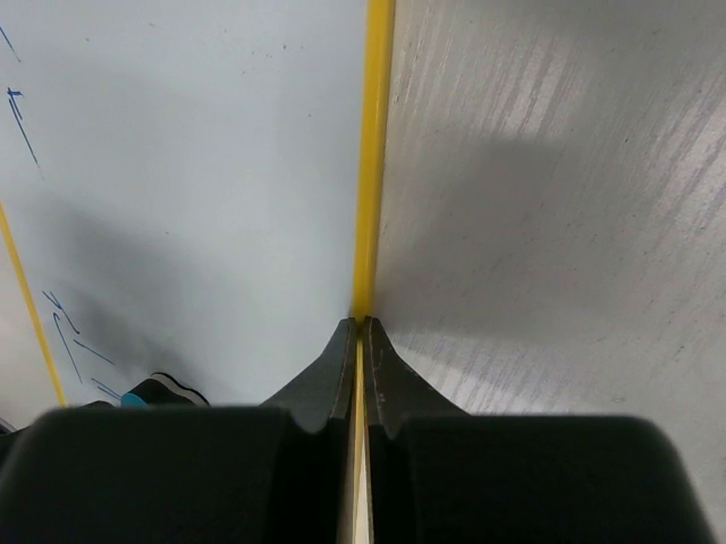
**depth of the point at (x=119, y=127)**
166 millimetres

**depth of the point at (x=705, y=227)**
101 millimetres

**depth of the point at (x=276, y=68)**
131 millimetres

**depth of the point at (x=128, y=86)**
157 millimetres

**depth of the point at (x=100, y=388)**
254 millimetres

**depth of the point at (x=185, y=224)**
171 millimetres

